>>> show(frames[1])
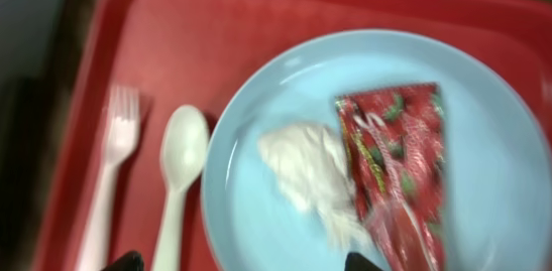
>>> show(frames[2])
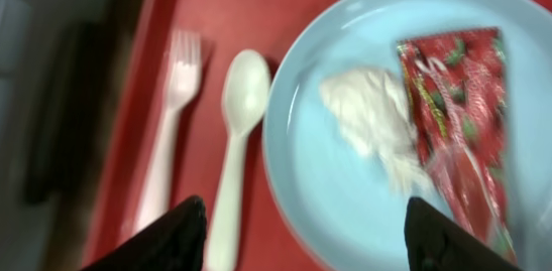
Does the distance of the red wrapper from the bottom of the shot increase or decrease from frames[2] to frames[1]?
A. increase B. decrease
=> B
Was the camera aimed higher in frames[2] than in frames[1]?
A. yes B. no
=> B
